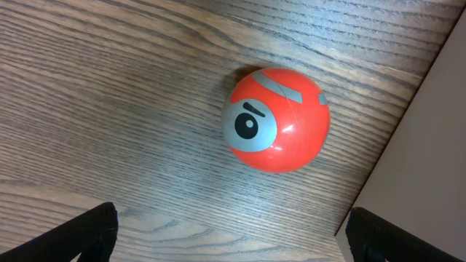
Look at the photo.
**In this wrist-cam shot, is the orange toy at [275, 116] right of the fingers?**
Yes.

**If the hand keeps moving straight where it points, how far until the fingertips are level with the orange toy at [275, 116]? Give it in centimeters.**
2.9

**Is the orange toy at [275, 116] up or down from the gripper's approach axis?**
up

